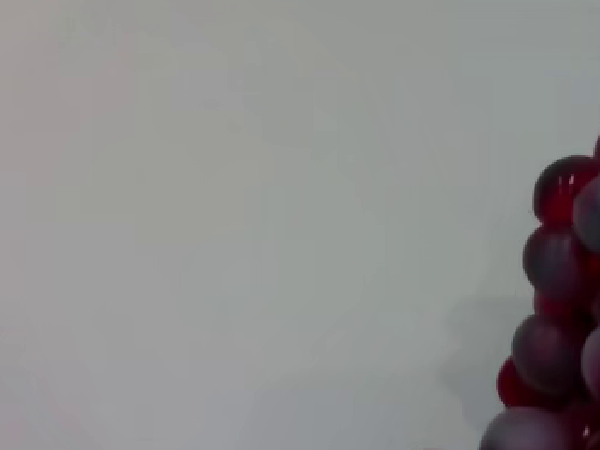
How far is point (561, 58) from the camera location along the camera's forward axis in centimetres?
37.3

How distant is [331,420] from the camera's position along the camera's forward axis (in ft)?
0.867

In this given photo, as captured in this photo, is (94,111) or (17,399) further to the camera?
(94,111)

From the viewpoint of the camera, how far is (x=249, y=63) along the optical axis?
0.413 m

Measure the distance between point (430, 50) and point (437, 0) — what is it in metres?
0.037

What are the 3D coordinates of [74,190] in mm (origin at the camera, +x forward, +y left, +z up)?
(368, 81, 13)

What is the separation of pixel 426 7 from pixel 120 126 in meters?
0.132

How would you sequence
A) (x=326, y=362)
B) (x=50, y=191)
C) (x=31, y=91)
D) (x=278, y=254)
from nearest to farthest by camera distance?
(x=326, y=362) → (x=278, y=254) → (x=50, y=191) → (x=31, y=91)

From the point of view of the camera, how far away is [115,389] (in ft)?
0.941

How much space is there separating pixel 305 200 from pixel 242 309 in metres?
0.052

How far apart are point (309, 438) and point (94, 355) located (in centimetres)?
7.5

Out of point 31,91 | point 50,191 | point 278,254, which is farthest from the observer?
point 31,91

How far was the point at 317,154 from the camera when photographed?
35.7 centimetres

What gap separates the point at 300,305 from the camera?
300mm

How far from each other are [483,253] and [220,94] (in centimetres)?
14.1

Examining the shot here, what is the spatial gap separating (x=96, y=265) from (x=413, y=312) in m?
0.107

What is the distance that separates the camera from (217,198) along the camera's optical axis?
34.8 cm

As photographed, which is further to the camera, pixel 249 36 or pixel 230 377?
pixel 249 36

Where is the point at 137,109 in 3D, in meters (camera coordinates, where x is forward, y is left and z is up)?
(0.403, 0.064, 0.045)

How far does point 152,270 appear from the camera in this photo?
0.325 m

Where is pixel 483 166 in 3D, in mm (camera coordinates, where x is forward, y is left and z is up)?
(335, -58, 19)

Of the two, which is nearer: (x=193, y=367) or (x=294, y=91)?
(x=193, y=367)

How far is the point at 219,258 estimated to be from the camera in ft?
1.060
